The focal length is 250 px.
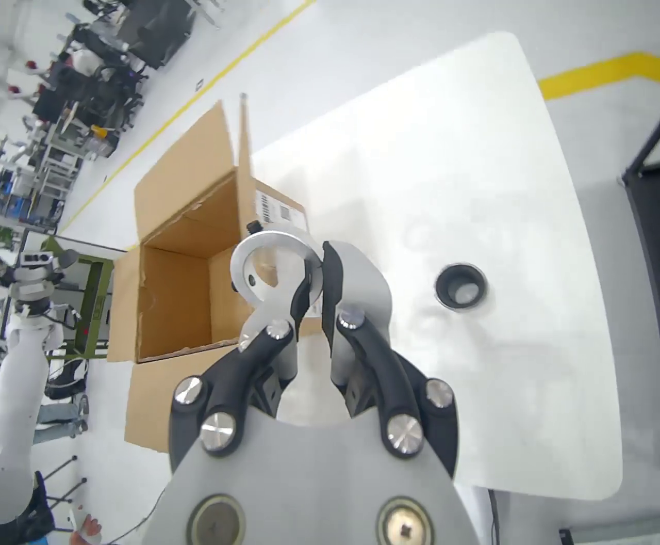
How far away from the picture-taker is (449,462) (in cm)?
5.6

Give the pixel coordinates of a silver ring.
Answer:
(241, 268)

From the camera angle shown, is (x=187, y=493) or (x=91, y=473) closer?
(x=187, y=493)

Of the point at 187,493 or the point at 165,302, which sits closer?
the point at 187,493

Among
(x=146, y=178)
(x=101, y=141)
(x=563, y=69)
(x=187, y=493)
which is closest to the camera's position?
(x=187, y=493)

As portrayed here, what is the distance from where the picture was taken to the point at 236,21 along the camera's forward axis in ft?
7.919

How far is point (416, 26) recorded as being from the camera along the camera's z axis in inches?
46.37

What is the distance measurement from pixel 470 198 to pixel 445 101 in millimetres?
168

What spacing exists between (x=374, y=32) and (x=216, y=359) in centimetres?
185.7

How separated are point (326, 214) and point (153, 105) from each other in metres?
3.984

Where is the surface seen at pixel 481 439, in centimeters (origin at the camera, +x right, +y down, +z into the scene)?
(19.4, 21.0, 27.0)

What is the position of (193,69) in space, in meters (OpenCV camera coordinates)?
(-1.443, -2.227, 2.706)

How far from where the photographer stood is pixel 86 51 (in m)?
2.865

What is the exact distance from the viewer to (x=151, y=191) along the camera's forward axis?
1.516 ft

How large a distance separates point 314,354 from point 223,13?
3937 mm

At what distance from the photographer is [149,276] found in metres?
0.482

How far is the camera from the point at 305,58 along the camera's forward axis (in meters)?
1.665

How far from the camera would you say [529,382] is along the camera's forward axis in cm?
25.5
